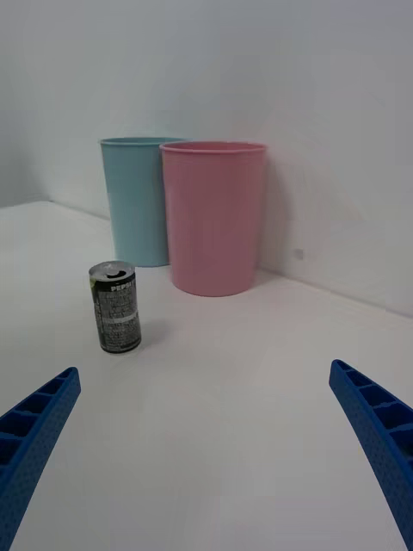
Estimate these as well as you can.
estimated depth of the spot at column 288, row 48 (cm):
47.6
range to the can @ column 115, row 308 (cm):
38.4
estimated depth of the spot at column 290, row 489 (cm):
26.3
the spot at column 114, row 425/the spot at column 19, row 325 closer to camera:
spot at column 114, row 425
depth reading for the spot at column 308, row 239 (cm):
55.6
Euclidean distance the can @ column 115, row 308 to the spot at column 313, row 58 (cm):
42.6
the spot at column 19, row 325 to the spot at column 290, row 489 dist (cm):
39.8
the spot at column 16, row 215 depth value (cm):
96.7
